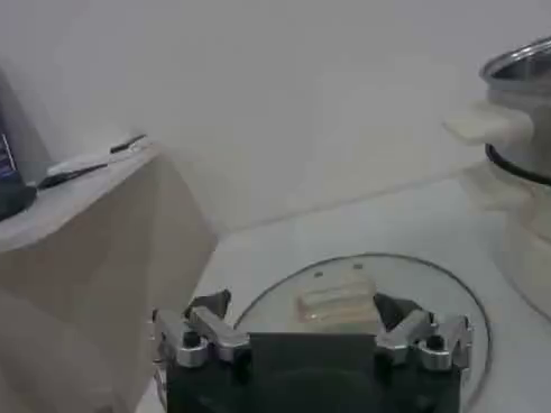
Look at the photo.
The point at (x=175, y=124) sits 0.684m from the camera.
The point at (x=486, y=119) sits 0.286m from the camera.
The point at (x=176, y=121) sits 0.683m from the camera.
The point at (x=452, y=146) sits 0.637m from the camera.
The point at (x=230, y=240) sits 0.726m from the camera.
